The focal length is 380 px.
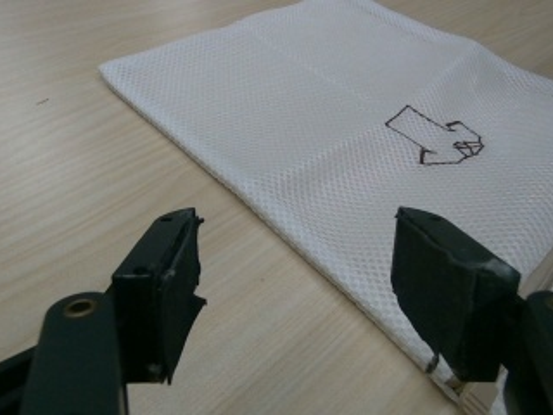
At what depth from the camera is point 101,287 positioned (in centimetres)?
17.7

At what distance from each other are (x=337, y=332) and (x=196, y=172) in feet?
0.42

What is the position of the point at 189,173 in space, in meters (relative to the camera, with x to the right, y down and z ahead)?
(-0.054, -0.021, 0.232)

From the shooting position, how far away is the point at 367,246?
0.21 meters

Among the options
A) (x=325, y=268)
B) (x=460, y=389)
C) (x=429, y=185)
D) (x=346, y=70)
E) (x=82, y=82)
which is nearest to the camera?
(x=460, y=389)

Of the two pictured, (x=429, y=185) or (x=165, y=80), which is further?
(x=165, y=80)

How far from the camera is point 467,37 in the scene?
40.3 cm

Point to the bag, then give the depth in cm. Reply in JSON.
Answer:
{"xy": [349, 111], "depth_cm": 29.0}

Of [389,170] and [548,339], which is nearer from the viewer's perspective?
[548,339]

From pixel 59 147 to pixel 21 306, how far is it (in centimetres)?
11.0

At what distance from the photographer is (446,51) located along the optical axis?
0.38 meters

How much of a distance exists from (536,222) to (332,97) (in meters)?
0.16

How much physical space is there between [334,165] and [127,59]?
0.20 metres

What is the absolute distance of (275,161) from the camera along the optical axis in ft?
0.81

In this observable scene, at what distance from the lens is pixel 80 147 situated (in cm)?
23.7

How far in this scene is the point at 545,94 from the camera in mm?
338

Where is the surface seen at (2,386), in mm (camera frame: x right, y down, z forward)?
(-46, 30, 61)

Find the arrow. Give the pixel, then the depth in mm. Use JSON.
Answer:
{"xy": [434, 137], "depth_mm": 279}

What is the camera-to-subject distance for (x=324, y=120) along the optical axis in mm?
279
